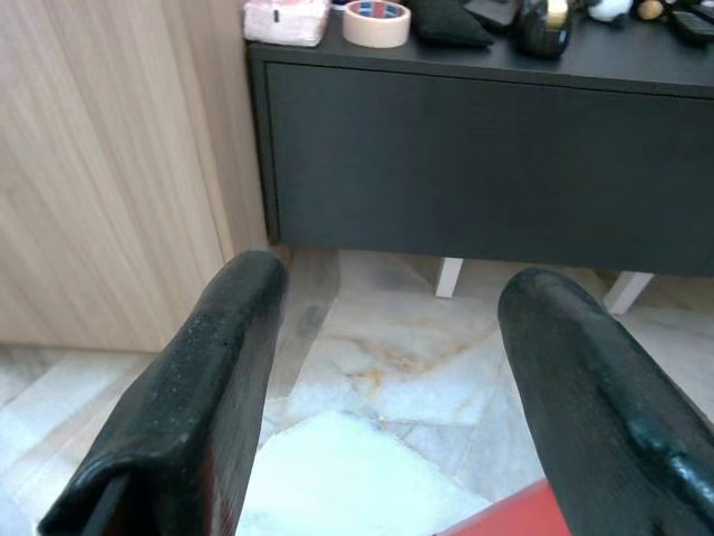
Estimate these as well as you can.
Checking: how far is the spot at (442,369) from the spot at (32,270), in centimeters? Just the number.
74.8
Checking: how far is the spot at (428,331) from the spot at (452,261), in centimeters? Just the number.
16.4
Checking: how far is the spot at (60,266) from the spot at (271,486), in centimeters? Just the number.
48.4
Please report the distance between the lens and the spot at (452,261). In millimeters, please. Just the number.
995
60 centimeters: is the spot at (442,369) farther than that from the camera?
Yep
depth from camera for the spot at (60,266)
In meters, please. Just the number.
0.677
